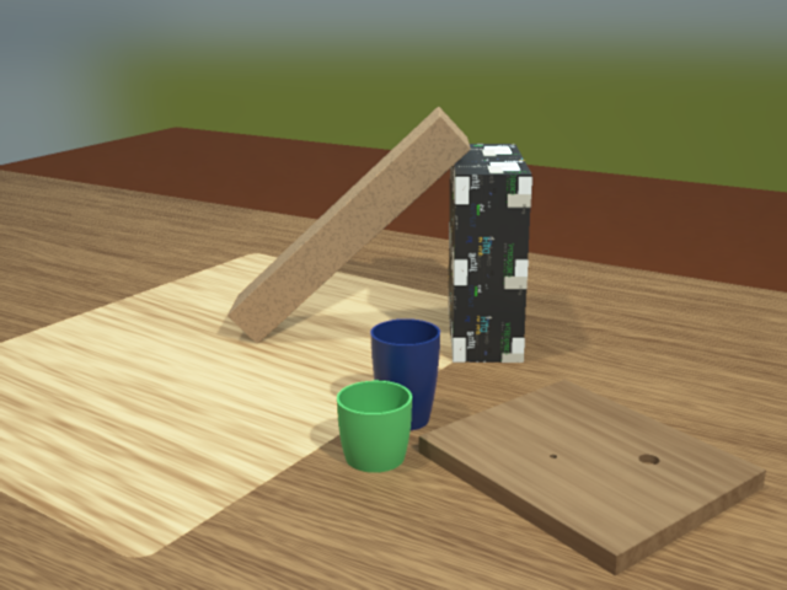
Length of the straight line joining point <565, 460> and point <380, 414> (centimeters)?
11
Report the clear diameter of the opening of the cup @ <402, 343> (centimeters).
4
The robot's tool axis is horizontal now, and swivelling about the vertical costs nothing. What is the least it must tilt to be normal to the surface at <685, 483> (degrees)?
90
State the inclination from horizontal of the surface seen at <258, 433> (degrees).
0
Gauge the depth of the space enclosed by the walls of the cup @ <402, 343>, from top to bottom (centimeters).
6
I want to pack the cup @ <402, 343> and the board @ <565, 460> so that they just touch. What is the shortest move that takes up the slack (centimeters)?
2
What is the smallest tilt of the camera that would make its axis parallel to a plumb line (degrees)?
70
